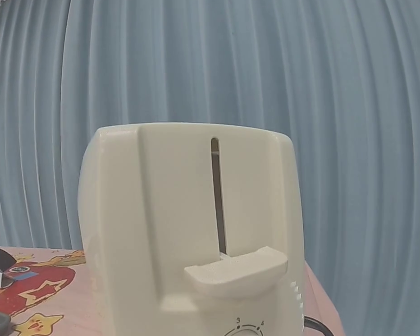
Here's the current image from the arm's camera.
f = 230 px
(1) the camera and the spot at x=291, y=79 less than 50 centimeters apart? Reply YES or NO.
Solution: NO
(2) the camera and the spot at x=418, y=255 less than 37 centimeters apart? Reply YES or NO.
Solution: NO
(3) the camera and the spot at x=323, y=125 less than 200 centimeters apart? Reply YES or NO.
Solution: YES
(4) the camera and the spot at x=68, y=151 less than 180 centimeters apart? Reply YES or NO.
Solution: YES
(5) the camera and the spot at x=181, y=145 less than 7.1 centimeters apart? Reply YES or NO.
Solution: NO
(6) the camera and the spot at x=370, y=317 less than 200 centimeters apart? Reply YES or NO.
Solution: YES
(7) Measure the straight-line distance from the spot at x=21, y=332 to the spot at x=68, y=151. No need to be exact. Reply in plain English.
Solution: 115 centimeters
